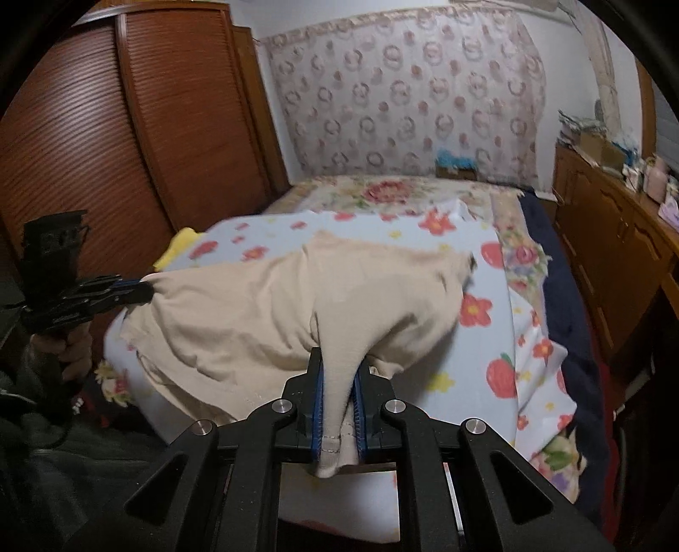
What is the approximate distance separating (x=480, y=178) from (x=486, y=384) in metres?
2.013

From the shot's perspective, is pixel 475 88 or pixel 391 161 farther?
pixel 391 161

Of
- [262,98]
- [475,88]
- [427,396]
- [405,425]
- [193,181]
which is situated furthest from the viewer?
[262,98]

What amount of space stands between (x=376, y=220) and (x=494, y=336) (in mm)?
327

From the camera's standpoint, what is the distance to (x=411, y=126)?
1.738 metres

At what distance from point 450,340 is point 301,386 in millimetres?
228

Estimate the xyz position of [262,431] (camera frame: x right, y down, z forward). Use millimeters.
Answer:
(-22, 40, 65)

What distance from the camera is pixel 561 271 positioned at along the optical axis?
63.9 centimetres

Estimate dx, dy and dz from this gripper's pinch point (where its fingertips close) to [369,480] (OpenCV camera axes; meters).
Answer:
(0.025, 0.124, 0.049)

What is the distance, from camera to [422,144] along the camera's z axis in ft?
5.917

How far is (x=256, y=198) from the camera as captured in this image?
141.8 cm

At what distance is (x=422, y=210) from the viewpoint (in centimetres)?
108.8

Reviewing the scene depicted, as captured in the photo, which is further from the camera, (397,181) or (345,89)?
(345,89)

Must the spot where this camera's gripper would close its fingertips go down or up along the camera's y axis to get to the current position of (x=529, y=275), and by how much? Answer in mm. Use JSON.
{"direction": "up", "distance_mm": 81}

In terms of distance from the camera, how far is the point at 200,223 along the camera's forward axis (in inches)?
42.88

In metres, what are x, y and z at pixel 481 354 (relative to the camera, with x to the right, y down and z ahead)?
(0.153, 0.069, 0.245)

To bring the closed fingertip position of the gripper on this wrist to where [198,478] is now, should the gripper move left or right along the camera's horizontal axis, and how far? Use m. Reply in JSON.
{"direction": "left", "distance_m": 0.035}

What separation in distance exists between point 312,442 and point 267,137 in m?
1.746

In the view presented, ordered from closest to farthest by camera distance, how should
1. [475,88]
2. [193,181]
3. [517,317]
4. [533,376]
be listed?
[533,376] → [517,317] → [193,181] → [475,88]

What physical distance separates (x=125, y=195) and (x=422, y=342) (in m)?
1.108

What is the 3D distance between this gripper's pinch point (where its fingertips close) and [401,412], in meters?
0.059

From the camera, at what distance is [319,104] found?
1840 millimetres

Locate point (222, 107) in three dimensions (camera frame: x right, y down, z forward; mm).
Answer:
(-599, -939, 1016)

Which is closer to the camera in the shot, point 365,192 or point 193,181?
point 193,181

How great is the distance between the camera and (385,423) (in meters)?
0.073

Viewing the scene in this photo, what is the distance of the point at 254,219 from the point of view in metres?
0.632

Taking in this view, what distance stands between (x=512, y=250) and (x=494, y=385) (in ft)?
2.458
